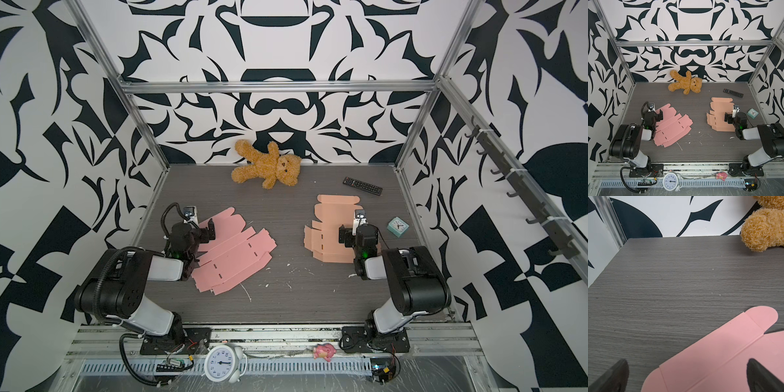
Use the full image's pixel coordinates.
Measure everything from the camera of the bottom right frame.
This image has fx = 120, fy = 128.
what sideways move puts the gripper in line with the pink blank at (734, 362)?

Right: 0.06 m.

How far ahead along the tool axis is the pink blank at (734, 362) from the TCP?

0.04 m.

